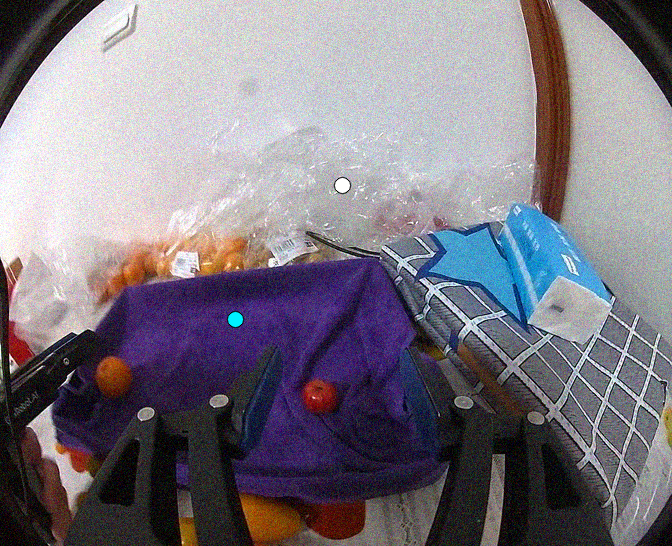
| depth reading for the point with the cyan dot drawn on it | 25 cm. |
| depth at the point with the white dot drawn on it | 35 cm. |
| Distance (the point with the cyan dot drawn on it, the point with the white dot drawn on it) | 23 cm. |
